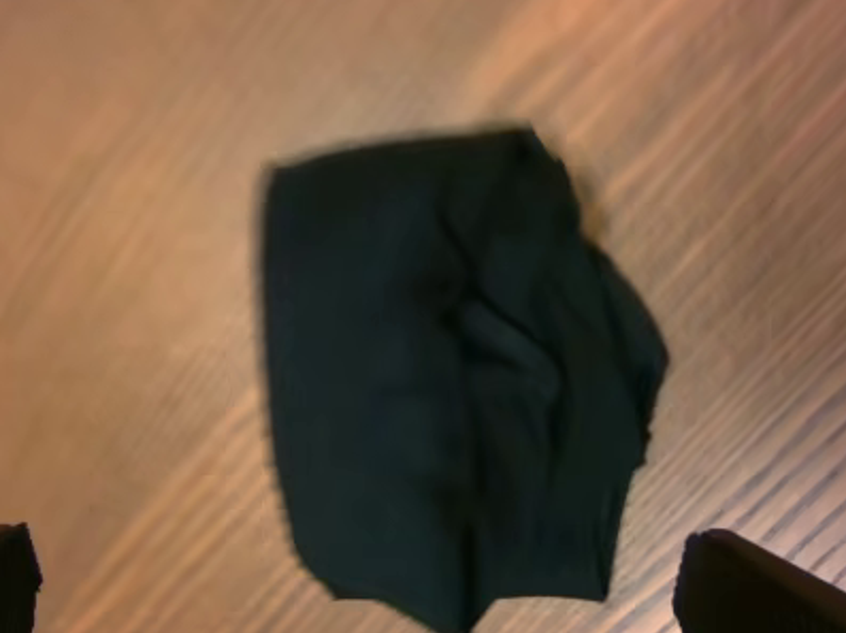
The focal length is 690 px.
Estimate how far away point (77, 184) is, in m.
0.310
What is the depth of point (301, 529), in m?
0.289
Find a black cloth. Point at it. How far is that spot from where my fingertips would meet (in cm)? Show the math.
Where the fingertips would meet: pixel (354, 564), depth: about 9.5 cm
Black cloth: pixel (469, 352), depth: about 26.3 cm
Ahead = object depth - fingertip depth = 26.3 - 9.5 = 16.8 cm
Right of the fingertips: about 4.3 cm
Down from the fingertips: about -1.9 cm
Straight-line distance = sqrt(ahead^2 + right^2 + down^2) = sqrt(16.8^2 + 4.3^2 + (-1.9)^2) = 17.4 cm
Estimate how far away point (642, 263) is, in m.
0.246
